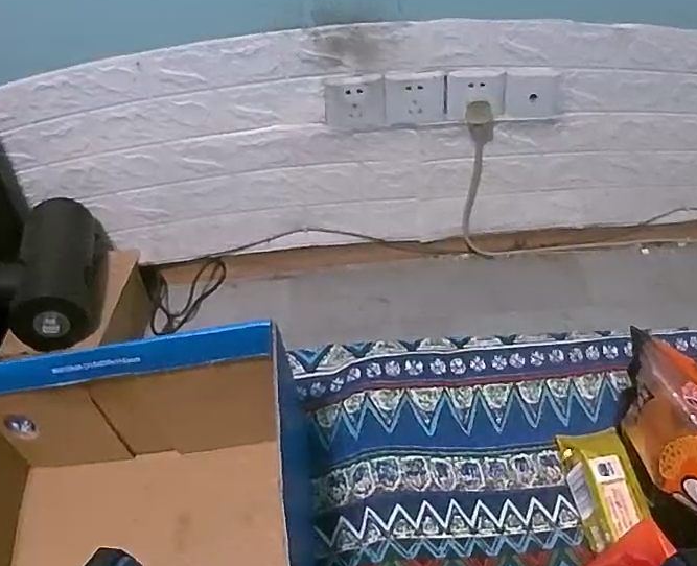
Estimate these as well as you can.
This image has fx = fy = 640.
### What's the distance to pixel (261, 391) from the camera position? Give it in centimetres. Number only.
37.9

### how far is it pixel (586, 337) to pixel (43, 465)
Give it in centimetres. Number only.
41.1

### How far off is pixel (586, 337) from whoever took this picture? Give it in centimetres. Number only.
44.2

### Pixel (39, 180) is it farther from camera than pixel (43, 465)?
yes

